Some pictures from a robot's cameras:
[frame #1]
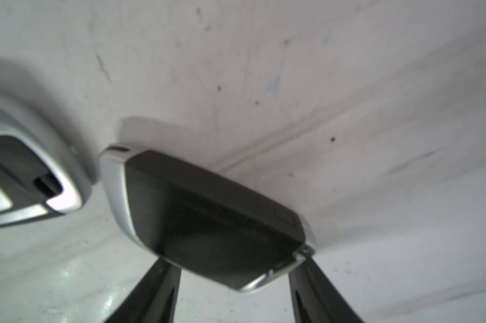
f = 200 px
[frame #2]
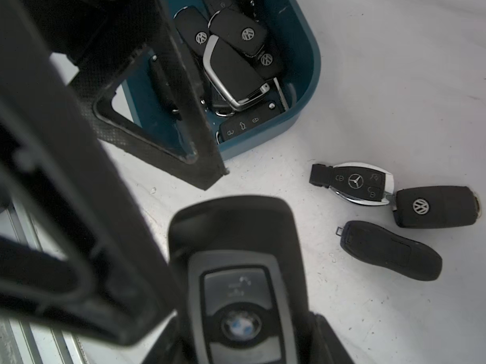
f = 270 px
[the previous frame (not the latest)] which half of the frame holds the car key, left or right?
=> left
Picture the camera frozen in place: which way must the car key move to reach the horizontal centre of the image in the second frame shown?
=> left
